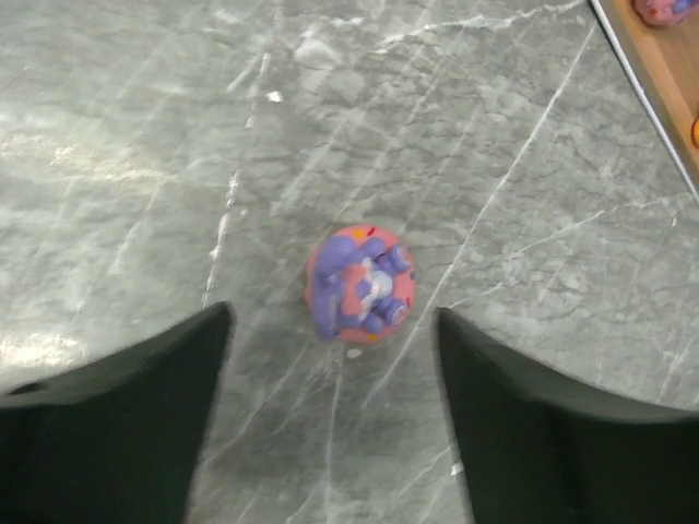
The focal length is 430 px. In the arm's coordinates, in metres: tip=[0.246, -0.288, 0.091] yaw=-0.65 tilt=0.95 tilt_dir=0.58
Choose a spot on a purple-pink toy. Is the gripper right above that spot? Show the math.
Purple-pink toy: pixel (360, 284)
Spot straight below the gripper: (272, 297)
Gap right in the picture ≈ 0.026 m
Gap up in the picture ≈ 0.009 m
Picture right, in the arm's axes = (cos(yaw), sin(yaw)) = (cos(-0.65), sin(-0.65)) = (0.796, -0.605)
Picture up, in the arm's axes = (-sin(yaw), cos(yaw)) = (0.605, 0.796)
Move = gap right * picture right + gap up * picture up = 0.026 * (0.796, -0.605) + 0.009 * (0.605, 0.796) = (0.026, -0.009) m
Goal = tip + move = (0.246, -0.288) + (0.026, -0.009) = (0.272, -0.297) m
Distance to move = sqrt(0.026^2 + (-0.009)^2) = 0.028 m
Lined up (within 0.02 m)? 0.028 >= 0.02, so no
